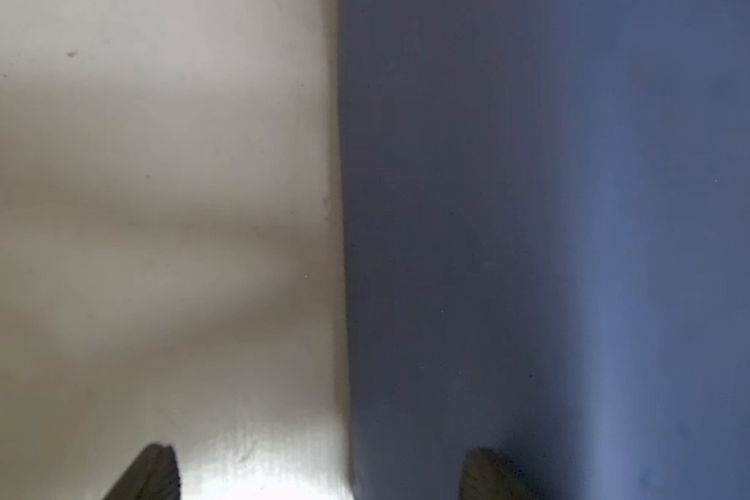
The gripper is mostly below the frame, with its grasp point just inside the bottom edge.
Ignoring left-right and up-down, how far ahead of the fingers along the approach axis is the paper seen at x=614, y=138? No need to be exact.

2 centimetres

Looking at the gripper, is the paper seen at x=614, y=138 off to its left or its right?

Right

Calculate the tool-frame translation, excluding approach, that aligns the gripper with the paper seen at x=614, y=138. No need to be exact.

Right by 5 centimetres, then up by 6 centimetres

